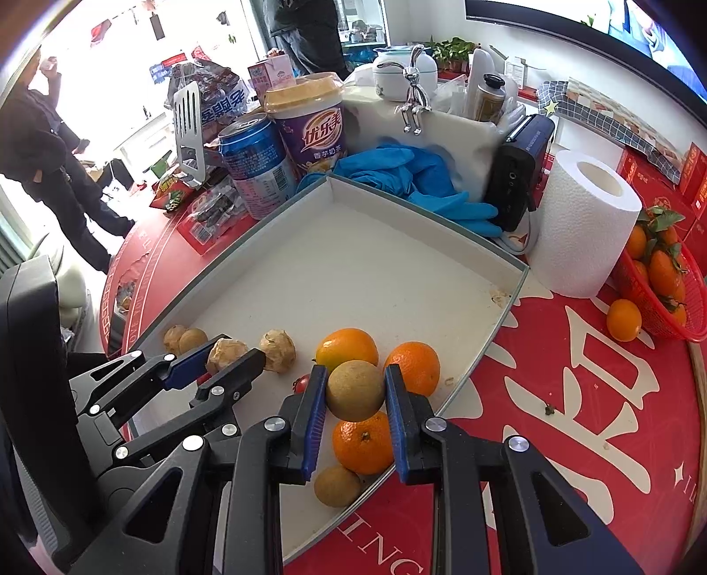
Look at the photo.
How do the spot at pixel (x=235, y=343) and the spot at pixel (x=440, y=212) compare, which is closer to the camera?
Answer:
Comparing how far the spot at pixel (x=235, y=343) and the spot at pixel (x=440, y=212) are from the camera, the nearer is the spot at pixel (x=235, y=343).
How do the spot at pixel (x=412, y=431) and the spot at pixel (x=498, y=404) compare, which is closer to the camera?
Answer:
Comparing how far the spot at pixel (x=412, y=431) and the spot at pixel (x=498, y=404) are from the camera, the nearer is the spot at pixel (x=412, y=431).
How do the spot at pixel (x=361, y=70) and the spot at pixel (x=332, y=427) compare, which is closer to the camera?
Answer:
Comparing how far the spot at pixel (x=361, y=70) and the spot at pixel (x=332, y=427) are from the camera, the nearer is the spot at pixel (x=332, y=427).
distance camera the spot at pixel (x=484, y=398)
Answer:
The image puts the spot at pixel (x=484, y=398) at a depth of 156 millimetres.
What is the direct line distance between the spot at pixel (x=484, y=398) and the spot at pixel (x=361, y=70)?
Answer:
Between the spot at pixel (x=484, y=398) and the spot at pixel (x=361, y=70), the distance is 353 millimetres.
